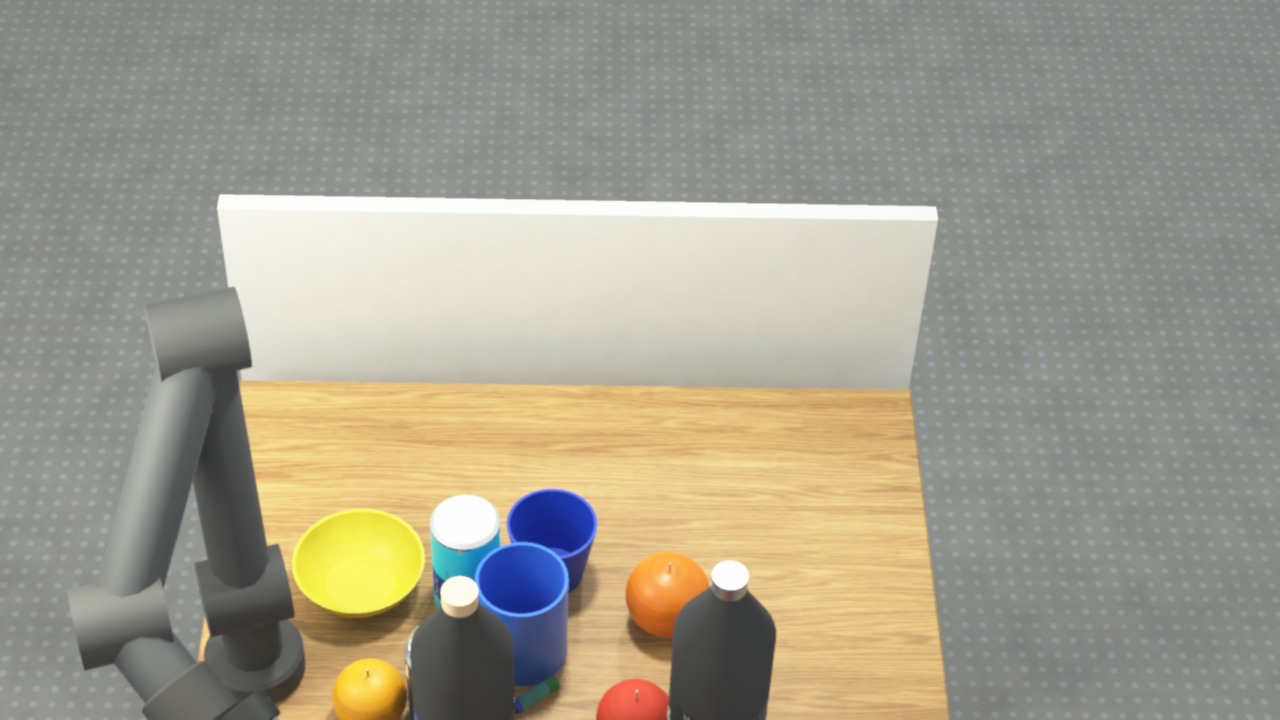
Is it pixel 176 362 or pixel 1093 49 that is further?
pixel 1093 49

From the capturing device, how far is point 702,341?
8.229 feet

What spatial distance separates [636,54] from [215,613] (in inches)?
93.46

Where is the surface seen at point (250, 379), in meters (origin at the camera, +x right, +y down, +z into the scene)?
(-0.430, 0.022, 2.546)

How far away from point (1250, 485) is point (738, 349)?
1397mm

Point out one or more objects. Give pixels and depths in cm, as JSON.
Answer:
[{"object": "mug", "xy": [526, 591], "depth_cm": 223.1}, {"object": "bottle", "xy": [462, 660], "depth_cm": 190.8}]

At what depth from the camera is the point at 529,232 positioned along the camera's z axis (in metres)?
2.386

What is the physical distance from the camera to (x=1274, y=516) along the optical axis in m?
3.567

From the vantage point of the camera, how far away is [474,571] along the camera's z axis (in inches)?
86.25

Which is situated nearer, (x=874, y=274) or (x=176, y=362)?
(x=176, y=362)

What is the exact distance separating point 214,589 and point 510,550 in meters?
0.283

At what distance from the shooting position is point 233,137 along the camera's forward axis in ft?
13.414

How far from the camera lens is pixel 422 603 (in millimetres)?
2266

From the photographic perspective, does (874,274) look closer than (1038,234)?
Yes

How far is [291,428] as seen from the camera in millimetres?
2416

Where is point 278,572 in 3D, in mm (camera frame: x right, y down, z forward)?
(-328, 193, 2090)

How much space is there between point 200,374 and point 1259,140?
271.0cm

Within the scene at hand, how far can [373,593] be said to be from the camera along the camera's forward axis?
2267mm
